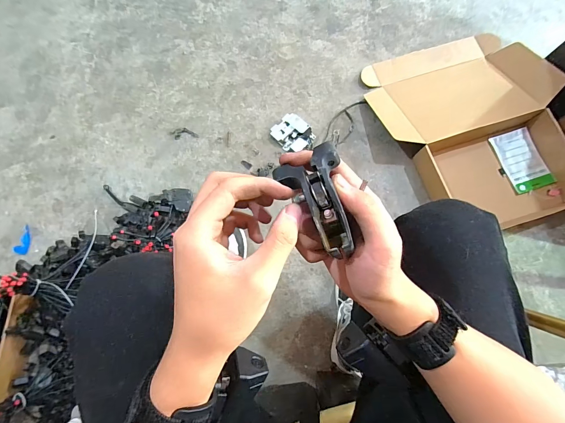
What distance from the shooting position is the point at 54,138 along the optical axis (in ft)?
2.897

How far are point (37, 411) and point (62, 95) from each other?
87.8 centimetres

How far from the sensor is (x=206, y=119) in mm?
876

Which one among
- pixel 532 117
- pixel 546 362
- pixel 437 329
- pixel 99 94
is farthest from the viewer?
pixel 99 94

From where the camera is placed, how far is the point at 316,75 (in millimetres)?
902

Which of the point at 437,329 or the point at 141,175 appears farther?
the point at 141,175

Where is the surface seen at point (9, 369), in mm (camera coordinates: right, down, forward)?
(-659, 382, 698)

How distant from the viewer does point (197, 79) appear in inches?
35.65

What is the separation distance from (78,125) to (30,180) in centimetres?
21.3

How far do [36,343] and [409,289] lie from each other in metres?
0.902

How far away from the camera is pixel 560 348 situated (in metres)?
0.732

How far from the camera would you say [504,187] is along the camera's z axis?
2.779 ft

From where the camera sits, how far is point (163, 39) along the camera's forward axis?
0.941 meters

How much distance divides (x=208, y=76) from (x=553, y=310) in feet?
3.895

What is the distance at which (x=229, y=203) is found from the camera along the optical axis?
188 millimetres

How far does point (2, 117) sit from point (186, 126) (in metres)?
0.583

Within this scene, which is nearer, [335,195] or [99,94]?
[335,195]

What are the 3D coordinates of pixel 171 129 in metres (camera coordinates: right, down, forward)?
(-0.336, -0.248, 0.873)

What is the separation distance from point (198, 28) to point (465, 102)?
0.873 metres

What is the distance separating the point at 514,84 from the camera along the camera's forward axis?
0.824m

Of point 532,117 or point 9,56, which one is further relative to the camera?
point 9,56

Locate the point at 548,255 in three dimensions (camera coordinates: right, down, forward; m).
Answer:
(0.731, 0.122, 0.795)

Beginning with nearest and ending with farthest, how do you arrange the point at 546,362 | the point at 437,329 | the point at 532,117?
the point at 437,329
the point at 546,362
the point at 532,117
